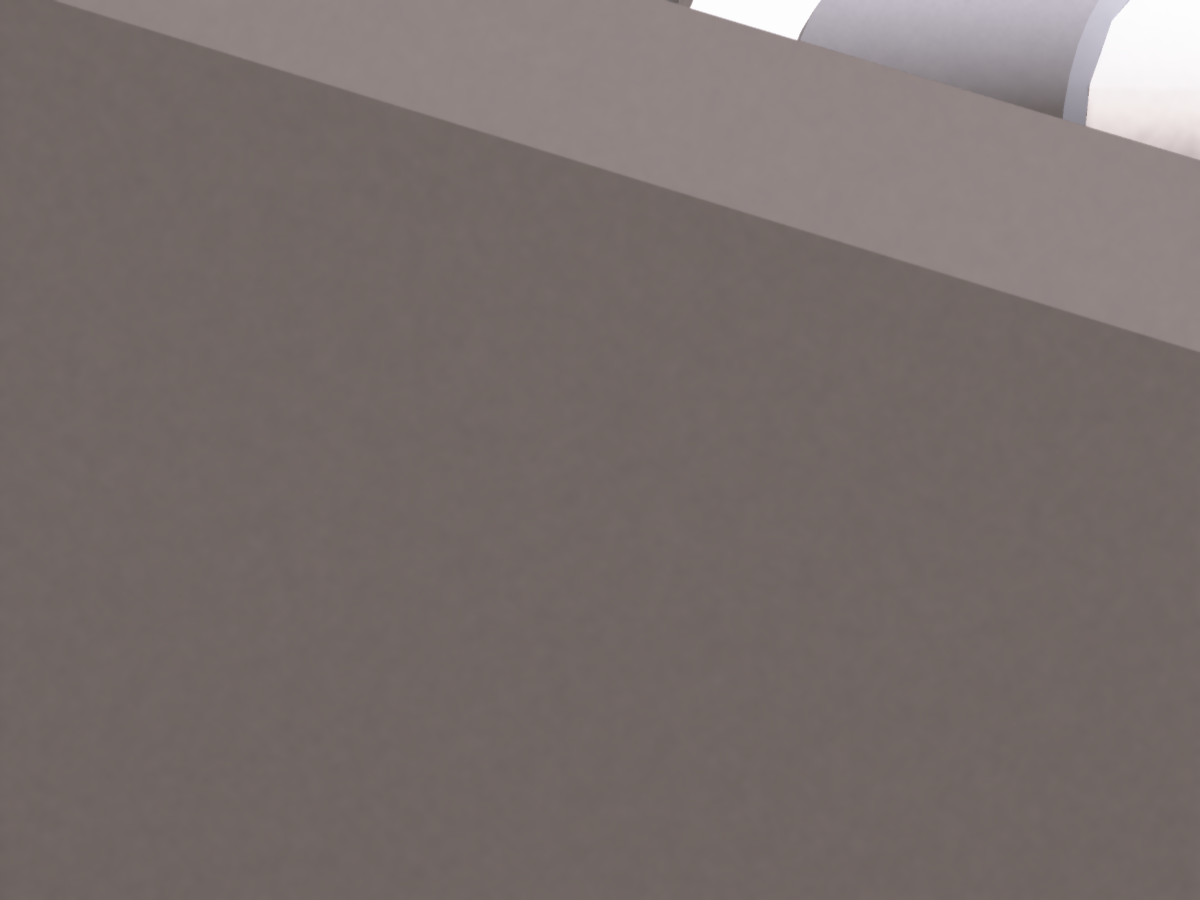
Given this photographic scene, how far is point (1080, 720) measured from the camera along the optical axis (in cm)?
51.3

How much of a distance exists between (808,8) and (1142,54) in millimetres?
89

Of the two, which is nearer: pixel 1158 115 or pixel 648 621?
pixel 648 621

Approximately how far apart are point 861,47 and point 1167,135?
2.59 inches

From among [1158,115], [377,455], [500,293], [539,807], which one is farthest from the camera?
[1158,115]

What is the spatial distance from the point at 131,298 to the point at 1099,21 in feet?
1.256

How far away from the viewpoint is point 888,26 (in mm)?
880

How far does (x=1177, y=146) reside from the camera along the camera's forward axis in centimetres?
84.4

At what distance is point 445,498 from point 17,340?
51mm

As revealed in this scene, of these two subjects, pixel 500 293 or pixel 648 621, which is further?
pixel 648 621

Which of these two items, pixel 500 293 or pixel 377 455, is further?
pixel 377 455

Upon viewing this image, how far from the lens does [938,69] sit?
34.21 inches

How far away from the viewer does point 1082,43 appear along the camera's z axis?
857 mm

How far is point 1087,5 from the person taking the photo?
0.862 metres

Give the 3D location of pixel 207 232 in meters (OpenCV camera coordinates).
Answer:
(-0.040, -0.022, 0.490)

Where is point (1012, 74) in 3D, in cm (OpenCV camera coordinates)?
(7.5, -6.8, 86.0)

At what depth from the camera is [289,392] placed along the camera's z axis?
1.688 ft

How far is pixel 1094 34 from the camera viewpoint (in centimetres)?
85.8

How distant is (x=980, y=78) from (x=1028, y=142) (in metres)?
0.416

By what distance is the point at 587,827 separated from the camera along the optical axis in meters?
0.588

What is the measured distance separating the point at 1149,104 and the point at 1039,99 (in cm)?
2.1

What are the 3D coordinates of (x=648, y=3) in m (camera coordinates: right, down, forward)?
(0.005, -0.043, 0.459)

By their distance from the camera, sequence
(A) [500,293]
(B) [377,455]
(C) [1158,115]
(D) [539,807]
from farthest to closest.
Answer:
(C) [1158,115] > (D) [539,807] > (B) [377,455] > (A) [500,293]
